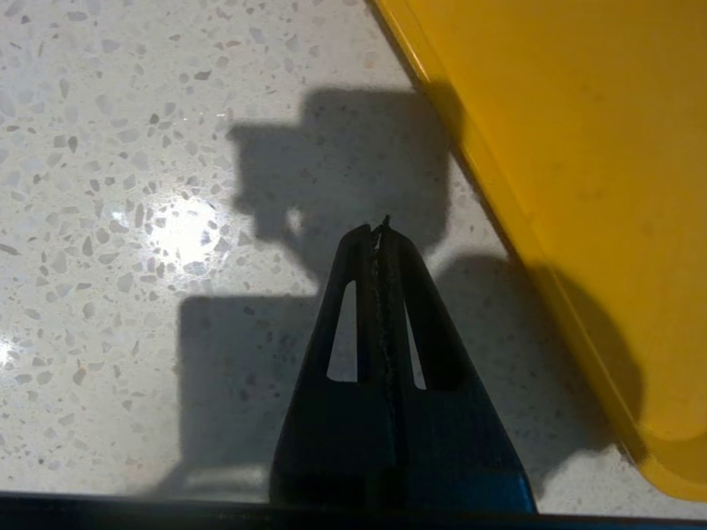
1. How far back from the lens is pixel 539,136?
~15.2 centimetres
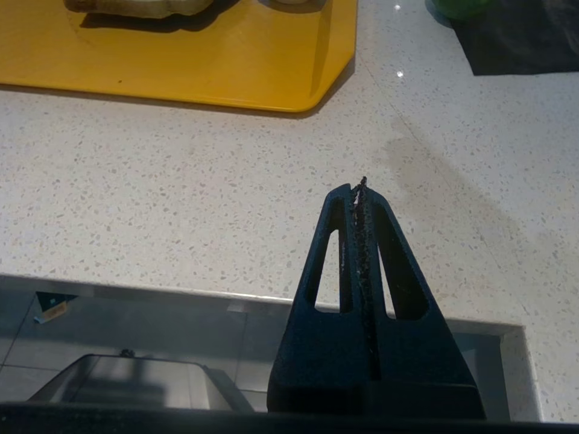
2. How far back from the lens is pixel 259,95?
~37.7 centimetres
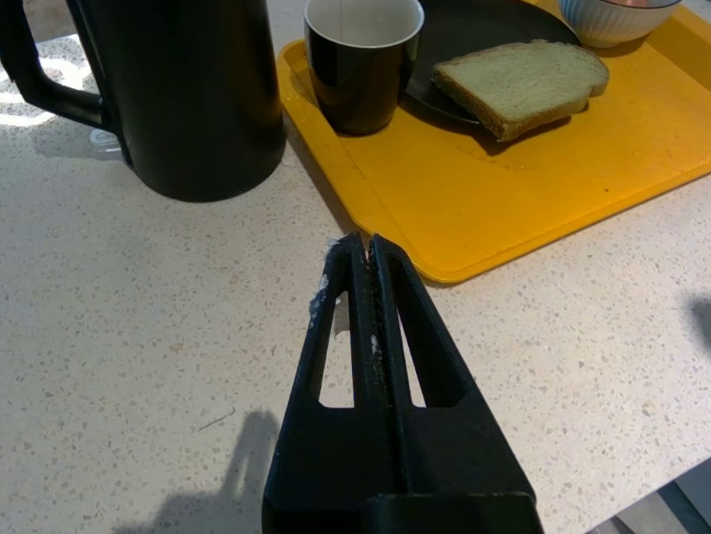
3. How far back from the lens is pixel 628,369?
~35.7 centimetres
